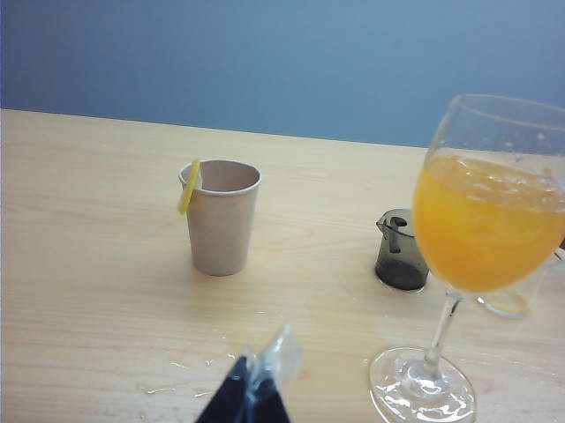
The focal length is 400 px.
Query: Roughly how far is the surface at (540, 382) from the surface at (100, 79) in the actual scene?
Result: ~80.1 cm.
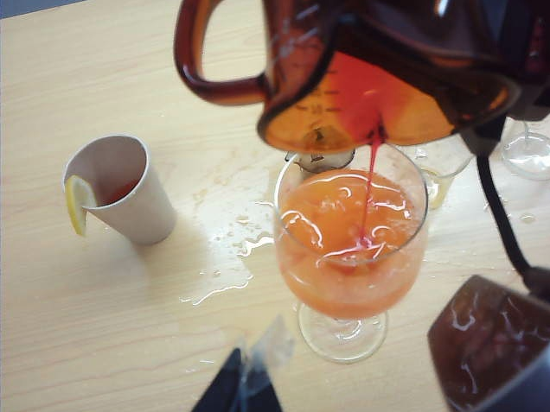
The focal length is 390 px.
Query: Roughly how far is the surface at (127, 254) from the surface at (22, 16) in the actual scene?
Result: ~51.3 cm.
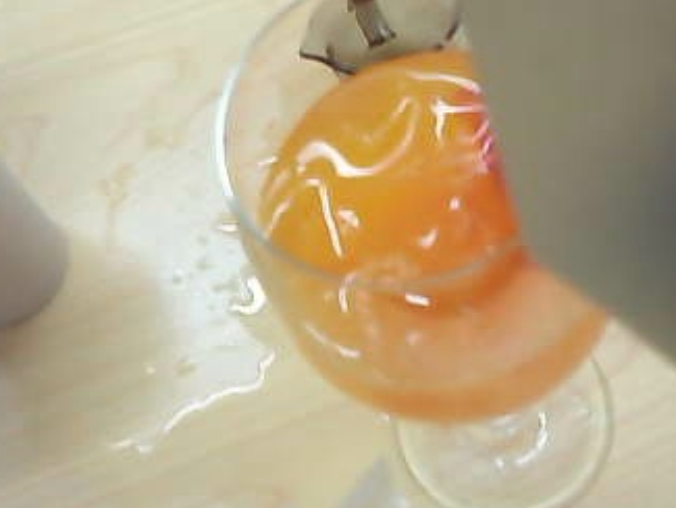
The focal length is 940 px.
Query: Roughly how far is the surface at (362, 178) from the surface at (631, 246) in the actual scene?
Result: ~13.0 cm.
